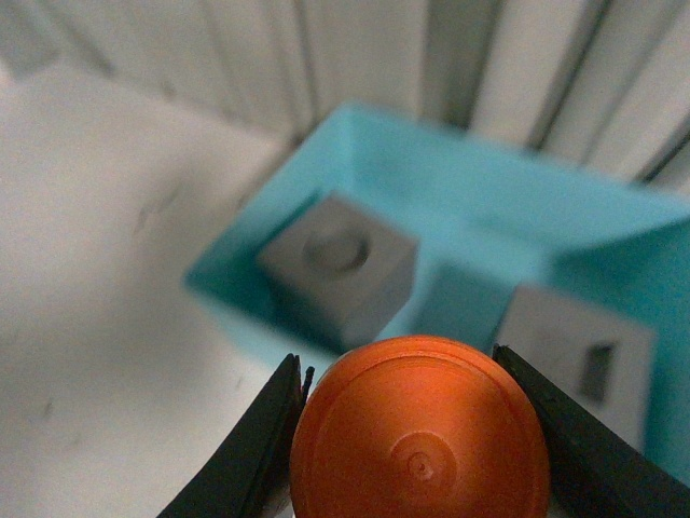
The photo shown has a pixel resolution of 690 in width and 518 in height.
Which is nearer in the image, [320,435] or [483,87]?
[320,435]

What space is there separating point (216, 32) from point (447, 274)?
1.079 feet

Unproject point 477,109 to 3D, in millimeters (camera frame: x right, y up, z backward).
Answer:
(106, 125, -344)

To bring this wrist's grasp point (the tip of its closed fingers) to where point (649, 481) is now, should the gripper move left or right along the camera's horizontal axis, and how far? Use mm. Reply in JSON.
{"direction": "right", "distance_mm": 36}

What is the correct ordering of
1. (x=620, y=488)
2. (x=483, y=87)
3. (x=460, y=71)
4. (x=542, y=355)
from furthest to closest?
(x=460, y=71)
(x=483, y=87)
(x=542, y=355)
(x=620, y=488)

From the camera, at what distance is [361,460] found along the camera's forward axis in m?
0.075

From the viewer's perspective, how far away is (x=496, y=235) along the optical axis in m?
0.421

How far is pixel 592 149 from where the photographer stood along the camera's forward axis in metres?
0.323

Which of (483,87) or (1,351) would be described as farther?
(1,351)

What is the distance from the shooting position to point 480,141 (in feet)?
1.207

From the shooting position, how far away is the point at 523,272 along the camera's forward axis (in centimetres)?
40.7

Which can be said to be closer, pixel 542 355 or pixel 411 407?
pixel 411 407

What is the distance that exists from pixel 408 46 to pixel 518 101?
99 mm

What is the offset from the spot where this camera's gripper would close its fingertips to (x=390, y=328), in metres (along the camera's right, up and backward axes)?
(0.032, -0.034, -0.276)

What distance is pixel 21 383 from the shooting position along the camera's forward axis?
1.172 ft

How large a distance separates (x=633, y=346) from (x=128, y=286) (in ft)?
1.371

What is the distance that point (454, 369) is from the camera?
79 millimetres

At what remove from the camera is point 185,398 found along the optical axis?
1.136ft

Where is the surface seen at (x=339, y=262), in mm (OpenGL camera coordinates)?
(-5, 1, -327)

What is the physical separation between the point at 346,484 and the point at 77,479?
333 mm

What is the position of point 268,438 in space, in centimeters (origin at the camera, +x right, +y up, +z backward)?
(-1.3, -2.9, -7.0)

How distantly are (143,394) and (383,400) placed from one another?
13.04 inches

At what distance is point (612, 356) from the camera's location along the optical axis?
27.1cm

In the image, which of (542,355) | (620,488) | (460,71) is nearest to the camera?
(620,488)

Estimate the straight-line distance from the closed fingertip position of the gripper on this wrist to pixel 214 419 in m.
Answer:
0.279

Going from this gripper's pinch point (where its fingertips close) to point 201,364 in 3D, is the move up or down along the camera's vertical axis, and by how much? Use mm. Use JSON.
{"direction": "down", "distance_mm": 62}

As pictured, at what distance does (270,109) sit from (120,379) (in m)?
0.313
